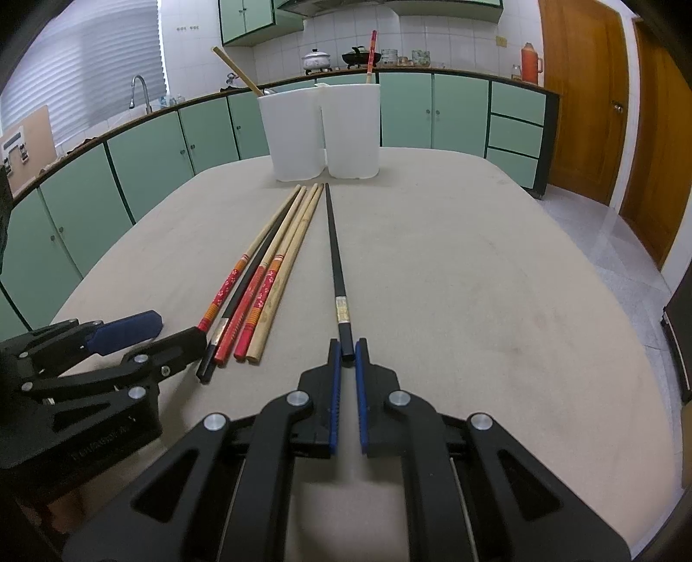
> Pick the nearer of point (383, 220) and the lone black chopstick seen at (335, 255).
The lone black chopstick seen at (335, 255)
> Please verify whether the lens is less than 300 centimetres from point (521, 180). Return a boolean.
True
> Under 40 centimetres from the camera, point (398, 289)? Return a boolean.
True
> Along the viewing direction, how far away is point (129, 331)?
12.6 centimetres
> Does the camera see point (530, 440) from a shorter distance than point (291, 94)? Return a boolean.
True
